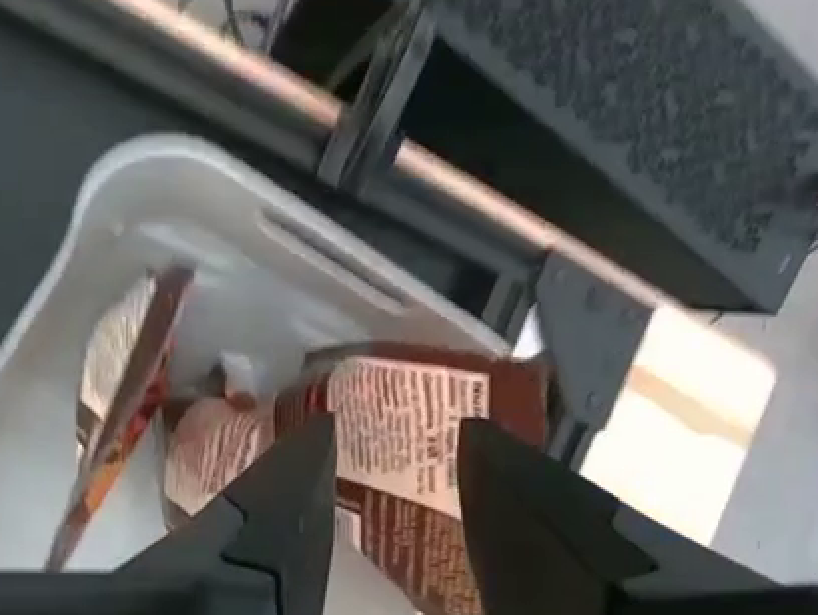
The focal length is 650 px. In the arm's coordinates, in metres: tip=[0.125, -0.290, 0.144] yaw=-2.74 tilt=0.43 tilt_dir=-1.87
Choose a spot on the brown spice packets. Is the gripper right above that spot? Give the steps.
Brown spice packets: pixel (388, 436)
Spot straight below the gripper: (257, 364)
Error right in the image ≈ 0.025 m
Error up in the image ≈ -0.015 m
Image right, in the arm's axes = (cos(yaw), sin(yaw)) = (cos(-2.74), sin(-2.74)) = (-0.920, -0.391)
Image up, in the arm's axes = (-sin(yaw), cos(yaw)) = (0.391, -0.920)
Move = error right × image right + error up × image up = 0.025 × (-0.920, -0.391) + (-0.015) × (0.391, -0.920) = (-0.029, 0.004) m
Target = tip + move = (0.125, -0.290) + (-0.029, 0.004) = (0.096, -0.286) m
Distance to move = √((-0.029)² + 0.004²) = 0.029 m
Lined up (within 0.02 m)? 0.029 ≥ 0.02, so no
